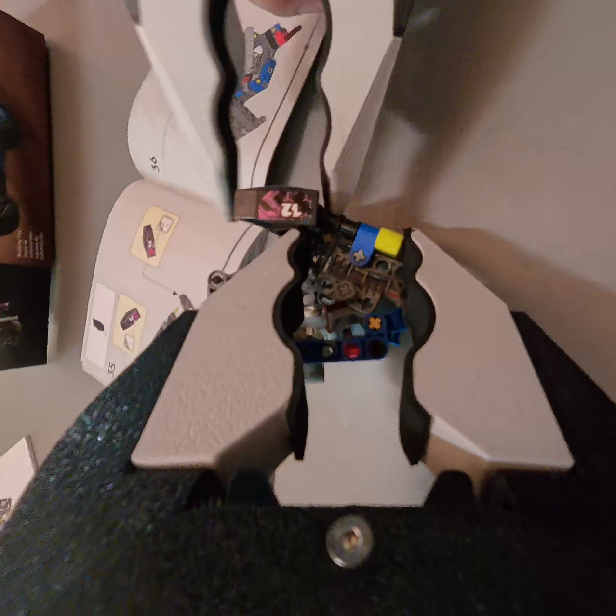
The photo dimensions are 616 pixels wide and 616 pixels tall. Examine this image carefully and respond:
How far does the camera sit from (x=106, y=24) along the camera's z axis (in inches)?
11.21

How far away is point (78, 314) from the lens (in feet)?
0.957

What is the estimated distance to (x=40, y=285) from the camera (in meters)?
0.297

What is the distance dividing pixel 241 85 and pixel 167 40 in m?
0.106

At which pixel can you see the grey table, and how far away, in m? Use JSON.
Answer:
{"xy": [592, 60], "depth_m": 0.134}

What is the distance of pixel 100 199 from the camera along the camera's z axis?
28.3cm

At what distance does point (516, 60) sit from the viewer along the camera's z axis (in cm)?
14.8

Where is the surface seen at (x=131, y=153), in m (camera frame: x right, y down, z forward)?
(-0.106, -0.097, 0.246)

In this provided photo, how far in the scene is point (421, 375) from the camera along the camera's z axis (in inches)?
3.04

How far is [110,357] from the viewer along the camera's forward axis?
26.7 cm

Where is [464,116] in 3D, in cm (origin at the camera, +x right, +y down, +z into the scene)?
(7.1, -8.7, 16.0)

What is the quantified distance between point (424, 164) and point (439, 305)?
10.3cm

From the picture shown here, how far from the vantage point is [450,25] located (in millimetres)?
162

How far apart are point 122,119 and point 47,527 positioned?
0.925 feet
